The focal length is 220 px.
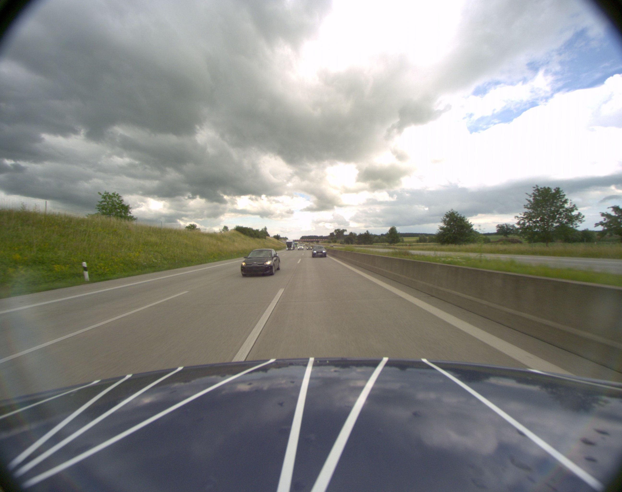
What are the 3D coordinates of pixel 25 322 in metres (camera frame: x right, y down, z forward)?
(-7.15, 1.85, 5.45)

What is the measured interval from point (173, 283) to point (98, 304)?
3949 mm

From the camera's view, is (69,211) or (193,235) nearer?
(69,211)

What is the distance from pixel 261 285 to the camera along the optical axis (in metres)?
9.52

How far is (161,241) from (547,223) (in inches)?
2112

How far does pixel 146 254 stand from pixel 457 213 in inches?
2325

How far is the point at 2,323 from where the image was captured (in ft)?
12.5

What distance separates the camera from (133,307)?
21.5ft

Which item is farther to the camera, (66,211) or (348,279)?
(66,211)

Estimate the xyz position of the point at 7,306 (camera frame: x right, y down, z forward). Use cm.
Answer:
(-547, 104, 392)

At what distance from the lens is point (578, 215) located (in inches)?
1216

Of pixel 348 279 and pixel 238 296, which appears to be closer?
pixel 238 296

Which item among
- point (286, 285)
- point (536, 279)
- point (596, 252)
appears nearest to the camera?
point (536, 279)

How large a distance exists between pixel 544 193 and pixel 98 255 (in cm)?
5310

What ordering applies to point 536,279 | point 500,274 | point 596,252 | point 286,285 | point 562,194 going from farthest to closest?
point 562,194
point 596,252
point 286,285
point 500,274
point 536,279

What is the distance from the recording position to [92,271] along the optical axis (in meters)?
14.9

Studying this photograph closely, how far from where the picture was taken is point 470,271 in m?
5.69

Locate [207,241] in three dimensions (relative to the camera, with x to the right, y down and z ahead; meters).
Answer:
(-20.21, -1.36, 42.01)

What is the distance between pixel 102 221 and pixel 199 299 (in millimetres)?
26873

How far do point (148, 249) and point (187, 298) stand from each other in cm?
2098

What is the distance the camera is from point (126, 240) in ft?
77.1

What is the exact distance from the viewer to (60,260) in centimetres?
1444

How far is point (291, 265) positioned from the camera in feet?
60.4
